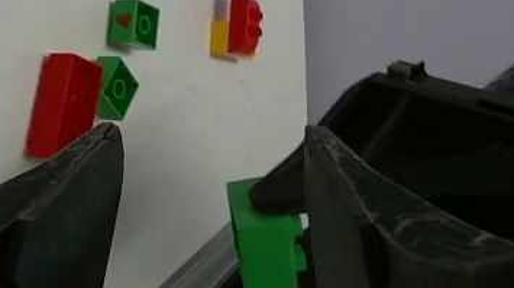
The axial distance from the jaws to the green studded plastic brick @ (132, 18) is 20.1cm.
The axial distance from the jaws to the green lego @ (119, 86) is 15.8cm.
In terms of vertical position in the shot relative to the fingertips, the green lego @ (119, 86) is further up.
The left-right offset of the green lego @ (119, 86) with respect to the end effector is 7.3cm left.
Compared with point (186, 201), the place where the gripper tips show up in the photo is higher.
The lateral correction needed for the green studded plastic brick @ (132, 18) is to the left.
